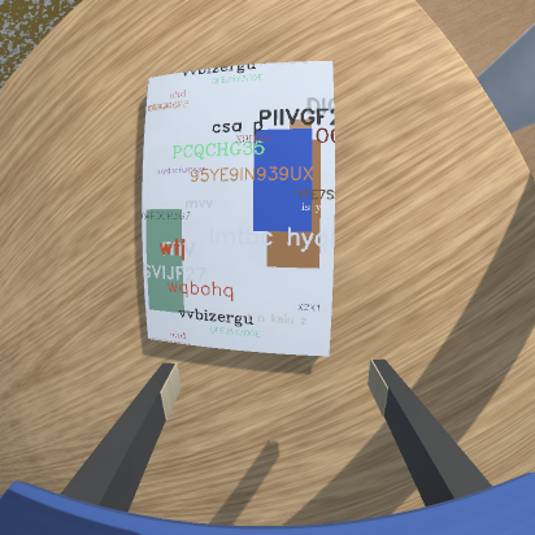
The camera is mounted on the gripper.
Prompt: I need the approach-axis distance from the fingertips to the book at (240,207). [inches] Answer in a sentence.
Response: Moving straight along its axis, the tool tip reaches the level of the book at (240,207) after 2.5in.

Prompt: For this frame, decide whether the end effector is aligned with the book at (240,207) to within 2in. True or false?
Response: false

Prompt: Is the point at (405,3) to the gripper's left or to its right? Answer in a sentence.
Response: In this image, the point at (405,3) sits on the gripper's right.

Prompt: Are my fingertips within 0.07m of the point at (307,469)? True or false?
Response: false

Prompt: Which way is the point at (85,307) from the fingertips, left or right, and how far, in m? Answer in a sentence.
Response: Taken left-right from the claw, the point at (85,307) is located 0.157m left.

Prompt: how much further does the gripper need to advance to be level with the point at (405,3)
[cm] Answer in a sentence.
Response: Ignoring sideways offset, the point at (405,3) is ahead of the fingertips along the gripper's axis by 6.7cm.

